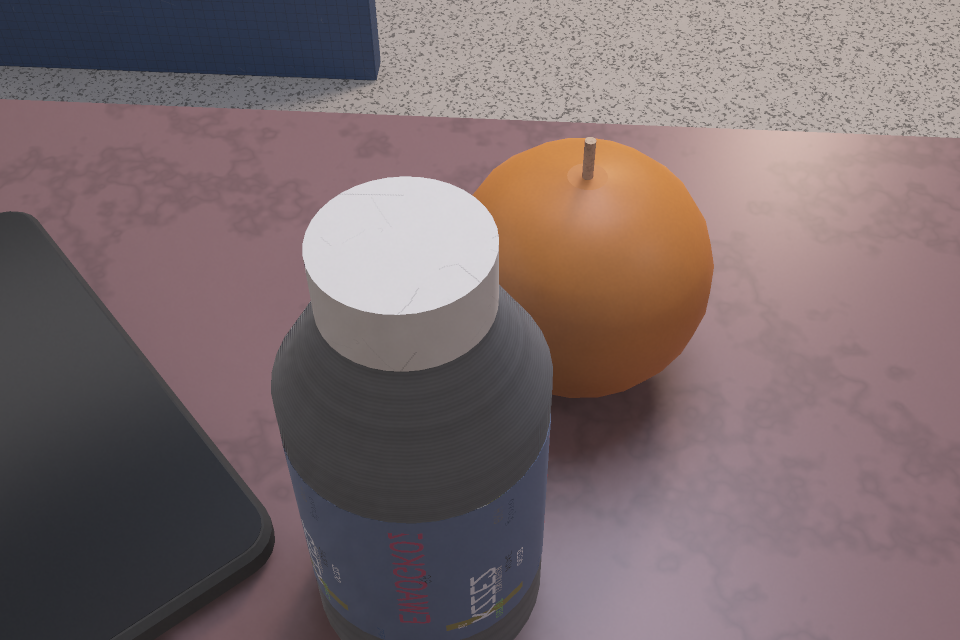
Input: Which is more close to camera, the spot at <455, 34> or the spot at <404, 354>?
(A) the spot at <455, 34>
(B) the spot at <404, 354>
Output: (B) the spot at <404, 354>
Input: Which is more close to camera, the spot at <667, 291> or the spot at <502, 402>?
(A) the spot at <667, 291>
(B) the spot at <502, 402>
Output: (B) the spot at <502, 402>
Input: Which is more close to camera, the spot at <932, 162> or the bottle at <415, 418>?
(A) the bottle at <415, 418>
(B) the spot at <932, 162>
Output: (A) the bottle at <415, 418>
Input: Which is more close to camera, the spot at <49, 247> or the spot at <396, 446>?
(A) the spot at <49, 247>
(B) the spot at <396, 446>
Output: (B) the spot at <396, 446>
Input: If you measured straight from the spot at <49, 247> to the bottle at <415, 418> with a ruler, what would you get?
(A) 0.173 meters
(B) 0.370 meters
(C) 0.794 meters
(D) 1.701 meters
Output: (A) 0.173 meters
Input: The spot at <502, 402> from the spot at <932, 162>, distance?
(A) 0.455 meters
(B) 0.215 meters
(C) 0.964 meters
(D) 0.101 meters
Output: (B) 0.215 meters
